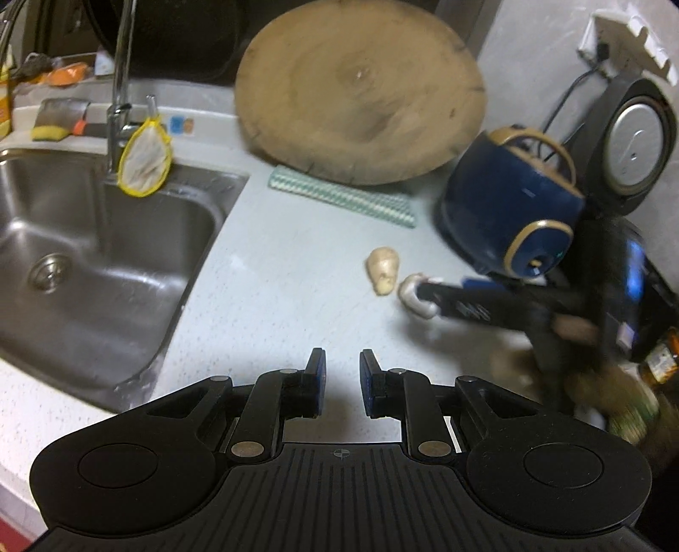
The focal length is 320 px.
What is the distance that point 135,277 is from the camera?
49.0cm

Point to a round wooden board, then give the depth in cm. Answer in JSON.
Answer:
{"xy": [361, 89], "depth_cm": 42.1}

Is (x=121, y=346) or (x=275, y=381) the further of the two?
(x=121, y=346)

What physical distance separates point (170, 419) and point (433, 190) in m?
0.607

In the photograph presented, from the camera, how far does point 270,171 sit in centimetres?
48.9

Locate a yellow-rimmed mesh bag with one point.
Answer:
(144, 161)

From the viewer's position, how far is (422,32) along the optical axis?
373 millimetres

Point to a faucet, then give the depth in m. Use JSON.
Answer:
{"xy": [121, 85], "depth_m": 0.327}

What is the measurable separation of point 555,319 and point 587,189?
49.8cm

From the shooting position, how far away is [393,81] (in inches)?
16.24

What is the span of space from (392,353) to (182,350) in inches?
7.46

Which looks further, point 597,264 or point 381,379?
point 597,264

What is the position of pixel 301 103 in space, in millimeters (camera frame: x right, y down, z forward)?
(-59, -270, 432)

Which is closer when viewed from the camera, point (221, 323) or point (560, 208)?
point (221, 323)

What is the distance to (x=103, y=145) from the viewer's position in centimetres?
42.4

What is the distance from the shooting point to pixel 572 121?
45.5 cm

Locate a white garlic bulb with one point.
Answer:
[408,293]

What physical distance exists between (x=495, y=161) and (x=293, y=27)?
366 millimetres

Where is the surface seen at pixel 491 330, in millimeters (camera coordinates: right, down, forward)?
(190, 64, 365)

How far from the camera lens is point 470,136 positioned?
44.2 centimetres

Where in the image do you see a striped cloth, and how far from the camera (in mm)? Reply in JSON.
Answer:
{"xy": [344, 198], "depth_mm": 459}

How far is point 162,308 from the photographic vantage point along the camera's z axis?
1.579ft

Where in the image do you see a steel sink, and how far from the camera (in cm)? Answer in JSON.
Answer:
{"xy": [85, 238], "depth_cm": 48.1}
